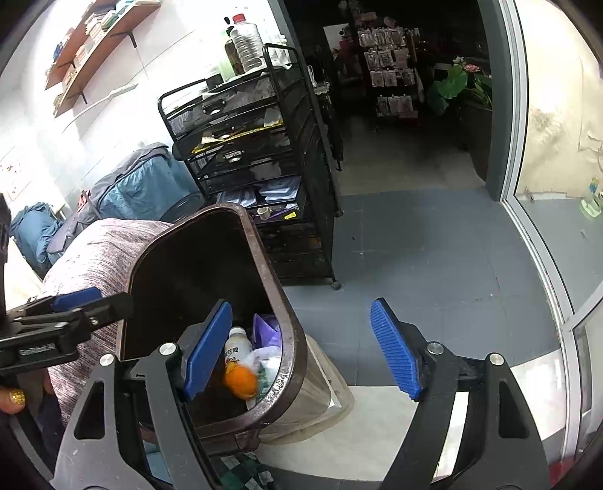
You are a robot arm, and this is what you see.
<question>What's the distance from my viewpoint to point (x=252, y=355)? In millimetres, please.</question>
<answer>It's roughly 387mm from the lens.</answer>
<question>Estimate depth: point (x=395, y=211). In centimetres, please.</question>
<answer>About 119.2cm.</answer>
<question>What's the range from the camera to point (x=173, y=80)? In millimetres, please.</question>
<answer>Looks like 804mm.</answer>
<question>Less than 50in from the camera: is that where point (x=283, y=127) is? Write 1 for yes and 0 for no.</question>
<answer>1</answer>
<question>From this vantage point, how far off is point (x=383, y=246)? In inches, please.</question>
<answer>I'd say 41.0in.</answer>
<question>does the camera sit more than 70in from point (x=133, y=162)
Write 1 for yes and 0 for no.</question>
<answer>0</answer>
